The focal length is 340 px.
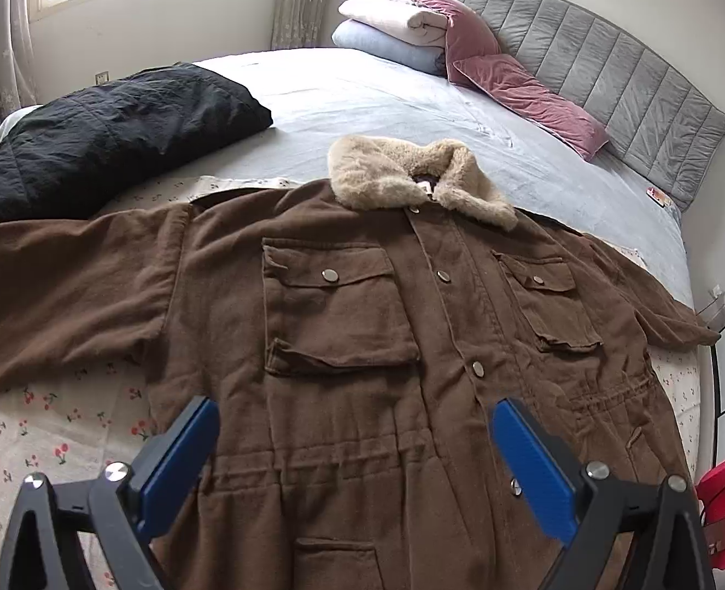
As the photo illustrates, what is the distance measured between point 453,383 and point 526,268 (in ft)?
0.682

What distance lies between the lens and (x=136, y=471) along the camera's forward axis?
61mm

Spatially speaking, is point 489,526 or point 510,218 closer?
point 489,526

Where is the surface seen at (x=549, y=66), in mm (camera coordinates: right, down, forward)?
(882, -1079, 1127)

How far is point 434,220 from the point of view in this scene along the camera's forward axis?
40.1 centimetres

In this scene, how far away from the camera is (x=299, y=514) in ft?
0.569

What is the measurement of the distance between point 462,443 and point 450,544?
0.077 m

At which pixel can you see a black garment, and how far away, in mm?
[95,138], 289 mm

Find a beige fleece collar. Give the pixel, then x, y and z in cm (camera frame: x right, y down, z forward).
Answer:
(412,182), at (6.3, -14.1, 40.3)

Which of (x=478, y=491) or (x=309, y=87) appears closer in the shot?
(x=478, y=491)

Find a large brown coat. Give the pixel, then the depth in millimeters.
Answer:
[346,324], 278 millimeters

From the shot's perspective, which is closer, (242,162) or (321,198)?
(321,198)

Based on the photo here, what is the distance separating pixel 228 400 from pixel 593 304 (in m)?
0.430

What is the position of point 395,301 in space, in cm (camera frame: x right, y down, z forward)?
(2.9, 0.6, 30.3)

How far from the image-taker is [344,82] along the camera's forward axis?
0.842 metres

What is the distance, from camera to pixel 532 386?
27.4 centimetres

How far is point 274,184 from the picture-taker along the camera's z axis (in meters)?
0.413

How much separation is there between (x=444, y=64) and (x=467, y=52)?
0.403 ft

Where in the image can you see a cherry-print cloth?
(40, 434)

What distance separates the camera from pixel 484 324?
1.027ft

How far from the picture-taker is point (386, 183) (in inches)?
15.01
